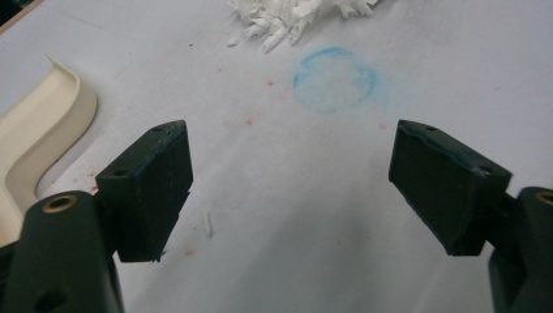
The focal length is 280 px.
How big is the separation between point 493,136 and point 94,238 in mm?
150

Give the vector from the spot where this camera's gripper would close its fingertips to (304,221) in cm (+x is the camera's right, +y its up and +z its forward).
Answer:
(0.8, -3.3, 1.9)

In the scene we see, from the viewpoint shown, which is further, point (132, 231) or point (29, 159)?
point (29, 159)

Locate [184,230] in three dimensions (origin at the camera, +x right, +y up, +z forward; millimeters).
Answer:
(-46, -36, 140)

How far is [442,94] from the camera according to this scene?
0.14 metres

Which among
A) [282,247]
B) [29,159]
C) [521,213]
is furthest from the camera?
[29,159]

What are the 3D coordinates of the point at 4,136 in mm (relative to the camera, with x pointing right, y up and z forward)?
(-210, 16, 217)

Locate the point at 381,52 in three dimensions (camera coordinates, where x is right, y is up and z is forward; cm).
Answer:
(6.0, 6.0, 16.2)

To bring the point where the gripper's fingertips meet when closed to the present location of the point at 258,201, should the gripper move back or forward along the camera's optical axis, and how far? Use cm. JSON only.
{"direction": "forward", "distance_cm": 3.0}

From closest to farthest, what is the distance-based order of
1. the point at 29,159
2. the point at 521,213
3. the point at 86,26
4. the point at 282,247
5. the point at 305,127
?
the point at 521,213, the point at 282,247, the point at 305,127, the point at 29,159, the point at 86,26

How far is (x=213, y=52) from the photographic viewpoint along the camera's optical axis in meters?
0.20

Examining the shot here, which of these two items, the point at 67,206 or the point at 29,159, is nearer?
the point at 67,206

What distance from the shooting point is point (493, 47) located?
0.475 feet

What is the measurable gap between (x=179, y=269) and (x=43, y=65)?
256 millimetres

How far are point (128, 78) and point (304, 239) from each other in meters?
0.18

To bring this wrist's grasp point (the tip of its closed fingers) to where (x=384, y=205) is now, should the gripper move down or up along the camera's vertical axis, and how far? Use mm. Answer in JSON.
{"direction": "down", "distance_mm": 26}

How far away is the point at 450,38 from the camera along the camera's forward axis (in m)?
0.15

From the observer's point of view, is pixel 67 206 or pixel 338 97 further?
pixel 338 97

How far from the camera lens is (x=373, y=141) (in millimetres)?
137

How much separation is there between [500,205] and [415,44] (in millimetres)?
119

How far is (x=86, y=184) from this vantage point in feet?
0.56

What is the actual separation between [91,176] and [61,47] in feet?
0.58

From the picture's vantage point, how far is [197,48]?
0.691 ft

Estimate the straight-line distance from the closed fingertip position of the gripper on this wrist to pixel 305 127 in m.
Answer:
0.05

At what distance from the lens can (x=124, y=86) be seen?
0.696 ft

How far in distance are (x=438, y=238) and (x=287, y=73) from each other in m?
0.12

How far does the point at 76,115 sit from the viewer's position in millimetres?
186
